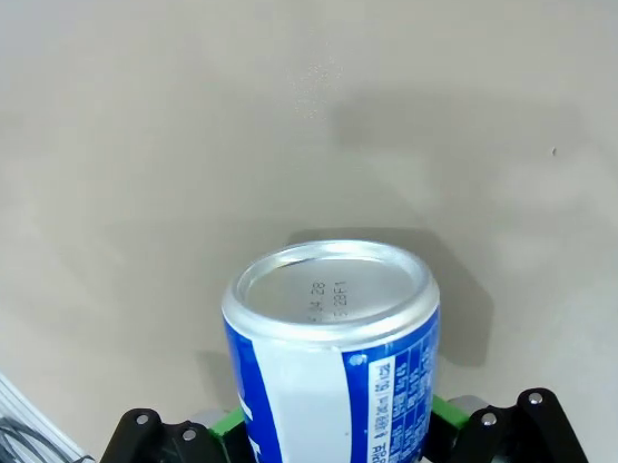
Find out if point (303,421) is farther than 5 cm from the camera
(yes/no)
yes
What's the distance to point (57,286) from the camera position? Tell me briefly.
From the lens, point (57,286) is about 18.4 cm away.
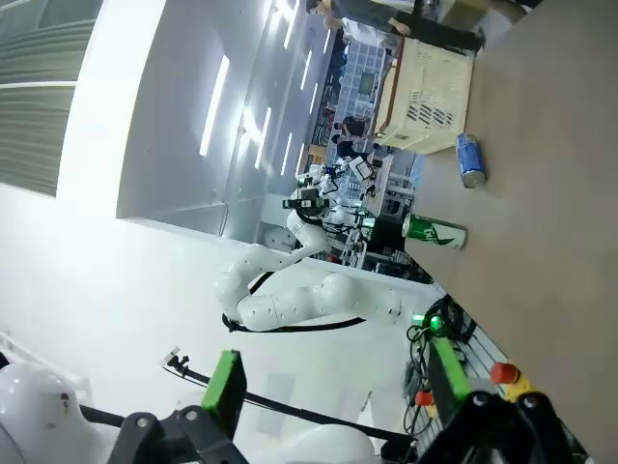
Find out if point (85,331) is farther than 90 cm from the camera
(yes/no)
yes
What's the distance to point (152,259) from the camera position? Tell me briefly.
From the lens, point (152,259) is about 207.4 cm away.
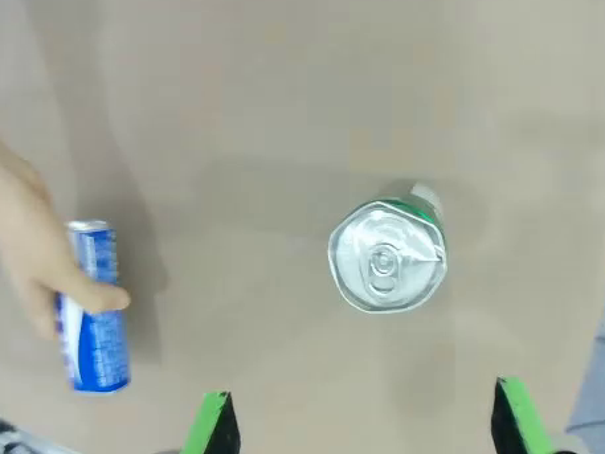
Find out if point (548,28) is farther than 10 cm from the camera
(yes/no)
yes
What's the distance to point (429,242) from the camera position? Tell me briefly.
From the lens, point (429,242) is about 19.7 cm away.
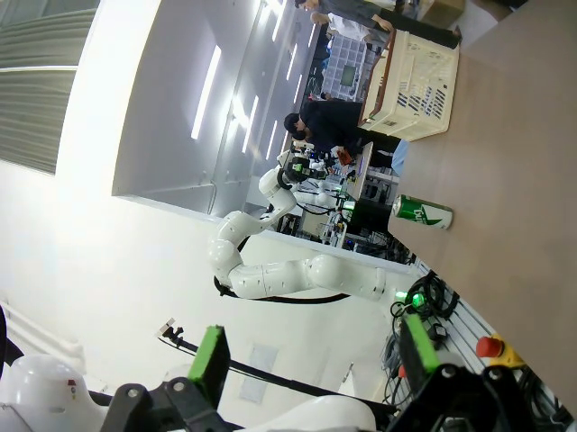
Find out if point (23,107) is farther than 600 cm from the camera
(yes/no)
no
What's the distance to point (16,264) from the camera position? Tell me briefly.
From the lens, point (16,264) is about 246.7 cm away.
